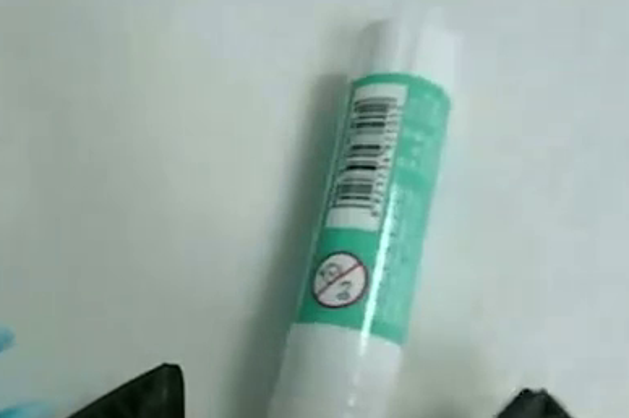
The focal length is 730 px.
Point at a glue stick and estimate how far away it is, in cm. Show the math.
Location: (342, 357)
Opposite edges: (318, 231), (420, 250)
Span in the image = sqrt((420 - 318)^2 + (250 - 231)^2) = 104 px
Actual span: about 2.2 cm
Distance = focal length * actual span / span in the image = 730 * 2.2 / 104 = 15.4 cm
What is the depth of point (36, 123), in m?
0.179
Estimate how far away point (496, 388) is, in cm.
14.6
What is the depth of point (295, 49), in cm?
17.6
